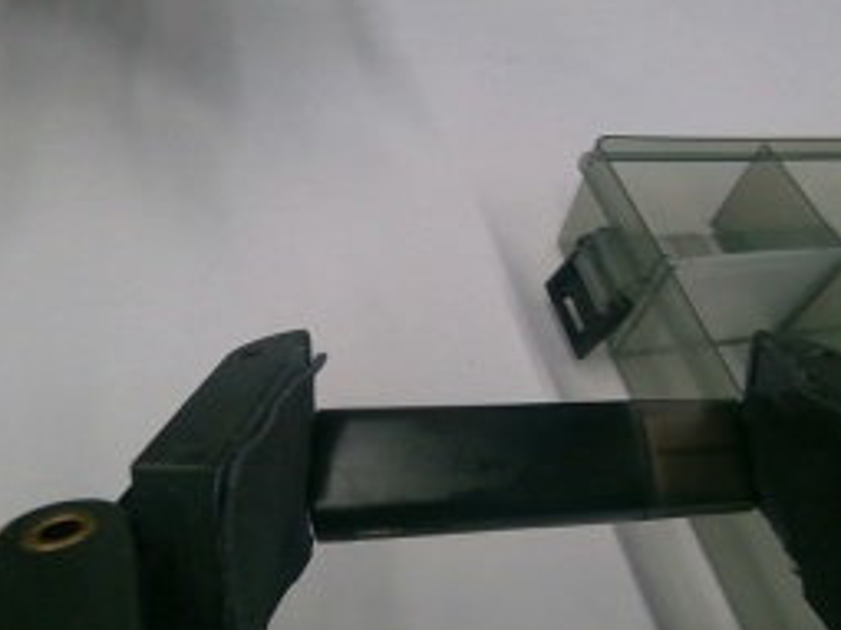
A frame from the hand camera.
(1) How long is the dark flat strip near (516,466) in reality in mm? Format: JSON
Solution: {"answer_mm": 52}
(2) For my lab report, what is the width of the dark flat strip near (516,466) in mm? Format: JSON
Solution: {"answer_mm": 14}
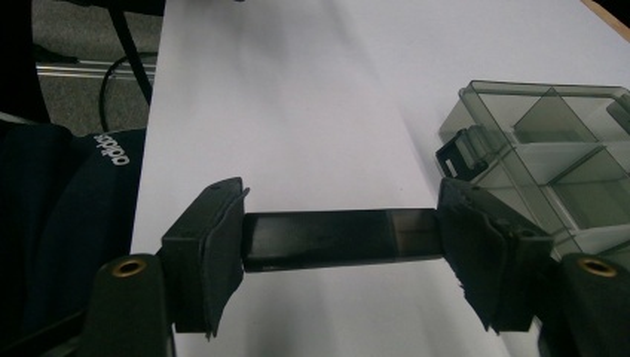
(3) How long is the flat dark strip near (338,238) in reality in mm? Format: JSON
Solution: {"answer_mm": 52}
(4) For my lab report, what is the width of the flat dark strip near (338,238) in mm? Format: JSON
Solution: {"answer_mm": 14}
